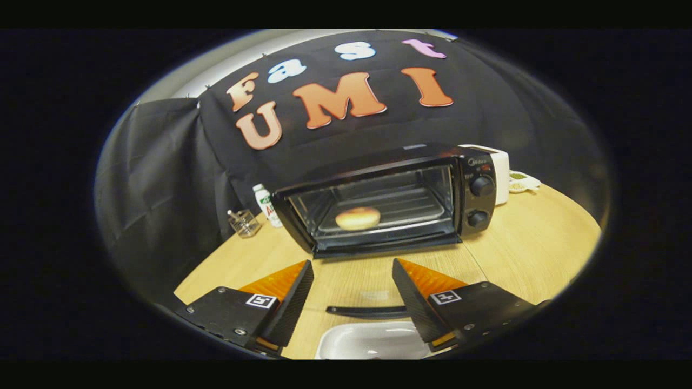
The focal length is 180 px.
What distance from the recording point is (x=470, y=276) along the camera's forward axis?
190 mm

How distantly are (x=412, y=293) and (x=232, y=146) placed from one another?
1.226 metres

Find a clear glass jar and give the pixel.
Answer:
[244, 222]

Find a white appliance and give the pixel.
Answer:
(503,170)

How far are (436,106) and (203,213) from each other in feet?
4.944

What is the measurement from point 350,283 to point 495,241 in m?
0.268

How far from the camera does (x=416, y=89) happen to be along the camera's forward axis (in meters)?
0.569

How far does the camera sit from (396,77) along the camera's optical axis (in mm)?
556

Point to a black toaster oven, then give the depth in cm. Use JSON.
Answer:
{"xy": [479, 162], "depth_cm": 19.1}

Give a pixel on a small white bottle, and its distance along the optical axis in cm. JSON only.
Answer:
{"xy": [265, 202], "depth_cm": 61.3}

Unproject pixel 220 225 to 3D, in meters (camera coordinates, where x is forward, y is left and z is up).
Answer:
(0.994, 0.927, -0.190)

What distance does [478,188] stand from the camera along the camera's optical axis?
0.199 meters

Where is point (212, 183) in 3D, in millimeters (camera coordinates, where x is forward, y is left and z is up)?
(946, 961, 145)

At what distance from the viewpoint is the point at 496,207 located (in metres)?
0.311

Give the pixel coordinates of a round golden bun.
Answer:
[357, 219]

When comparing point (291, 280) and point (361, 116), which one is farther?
point (361, 116)

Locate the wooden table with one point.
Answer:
(535, 248)

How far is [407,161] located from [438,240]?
15.3 centimetres

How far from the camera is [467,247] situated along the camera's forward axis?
24.7 centimetres

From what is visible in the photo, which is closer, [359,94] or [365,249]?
[365,249]

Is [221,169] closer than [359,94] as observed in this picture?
No

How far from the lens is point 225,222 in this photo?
1.026 m

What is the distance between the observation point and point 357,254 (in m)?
0.304
